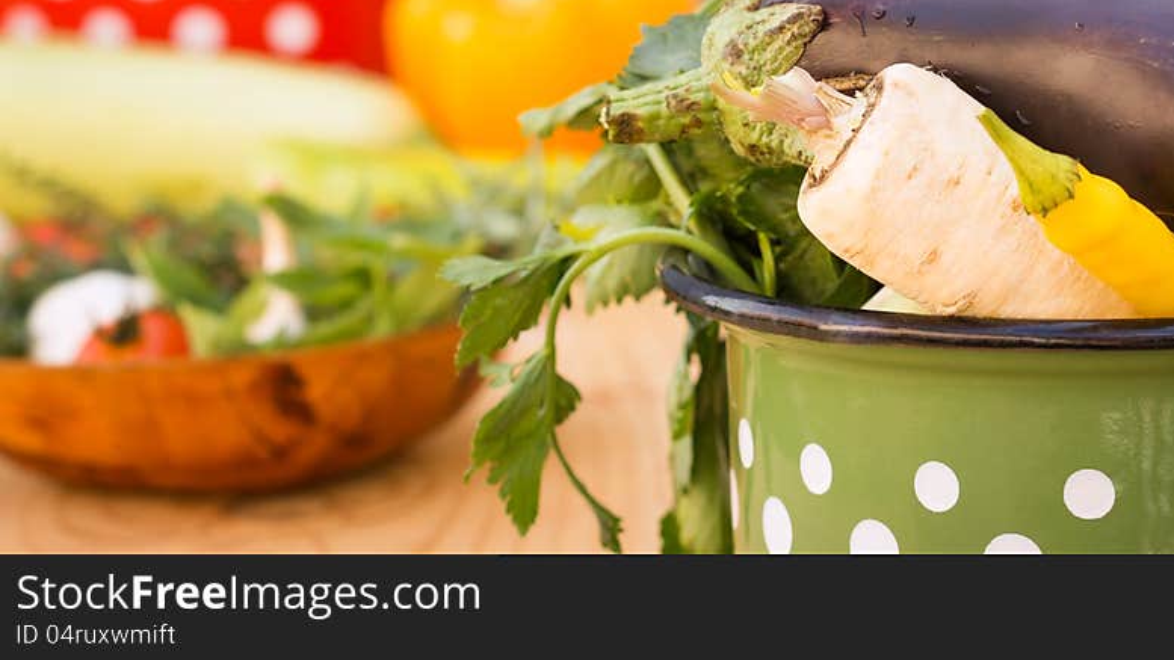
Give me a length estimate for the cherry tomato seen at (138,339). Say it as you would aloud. three centimetres
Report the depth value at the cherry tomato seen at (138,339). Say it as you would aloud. ninety-one centimetres
